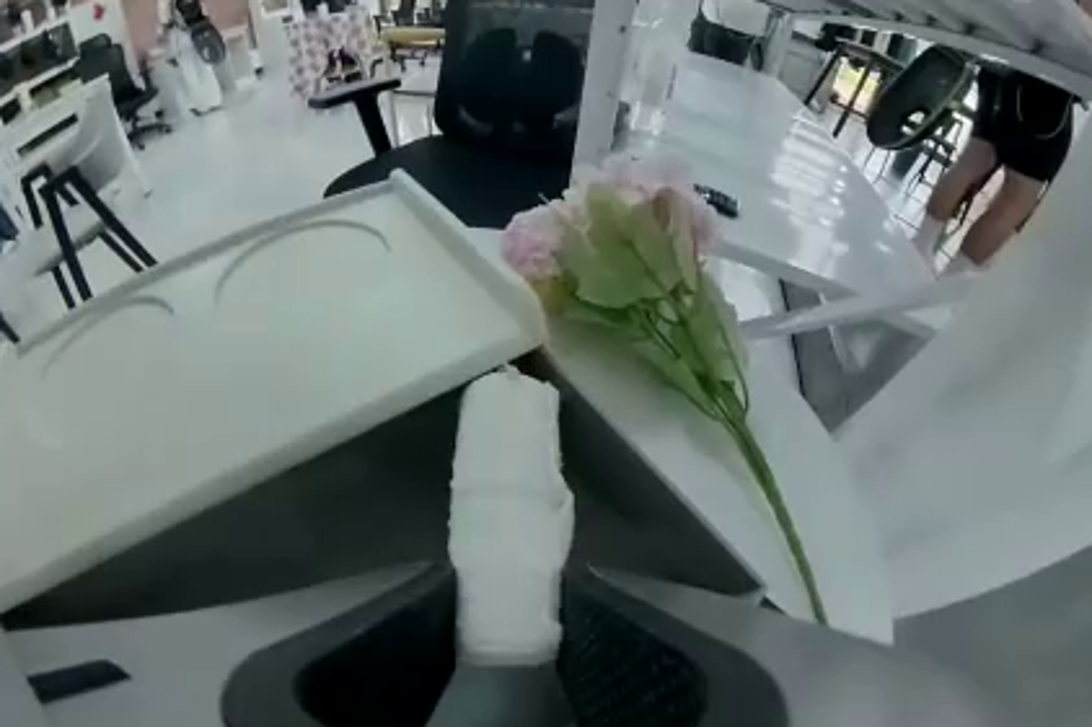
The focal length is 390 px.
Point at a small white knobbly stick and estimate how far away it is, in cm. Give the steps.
Pixel: (508, 510)
Edge pixels: (451, 516), (573, 516)
Size in the image = 573 - 451 = 122 px
Physical size ≈ 3.5 cm
Distance = focal length × physical size / size in the image = 390 × 3.5 / 122 = 11.2 cm
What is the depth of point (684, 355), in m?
0.201
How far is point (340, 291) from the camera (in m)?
0.149
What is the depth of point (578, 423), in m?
0.146
